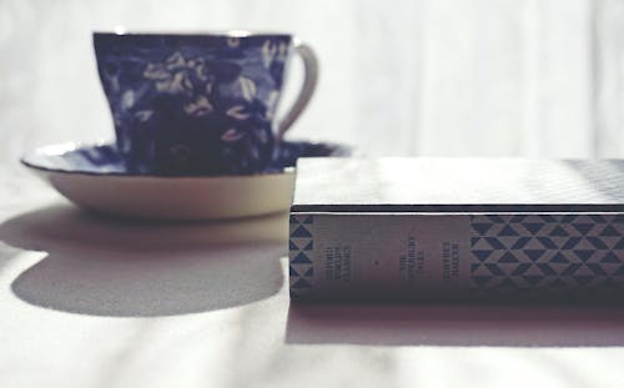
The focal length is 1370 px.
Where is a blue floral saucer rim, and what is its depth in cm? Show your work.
Pixel: (115, 164)
Endpoints: (20, 161), (350, 154)
Size in the image = sqrt((350 - 20)^2 + (161 - 154)^2) = 330 px
Physical size ≈ 15.1 cm
Depth = focal length * physical size / size in the image = 1370 * 15.1 / 330 = 62.7 cm
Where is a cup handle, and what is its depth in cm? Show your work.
Pixel: (305, 87)
Endpoints: (278, 141), (311, 48)
Size in the image = sqrt((311 - 278)^2 + (141 - 48)^2) = 99 px
Physical size ≈ 4.5 cm
Depth = focal length * physical size / size in the image = 1370 * 4.5 / 99 = 62.3 cm
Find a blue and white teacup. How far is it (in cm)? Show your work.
Pixel: (199, 99)
Endpoints: (106, 96), (308, 99)
Size in the image = sqrt((308 - 106)^2 + (99 - 96)^2) = 202 px
Physical size ≈ 8.3 cm
Depth = focal length * physical size / size in the image = 1370 * 8.3 / 202 = 56.3 cm
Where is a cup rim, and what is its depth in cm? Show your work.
Pixel: (187, 33)
Endpoints: (92, 33), (292, 35)
Size in the image = sqrt((292 - 92)^2 + (35 - 33)^2) = 200 px
Physical size ≈ 8.2 cm
Depth = focal length * physical size / size in the image = 1370 * 8.2 / 200 = 56.2 cm
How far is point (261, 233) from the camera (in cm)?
55.0
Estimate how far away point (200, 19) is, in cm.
78.7
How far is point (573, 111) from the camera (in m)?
0.800
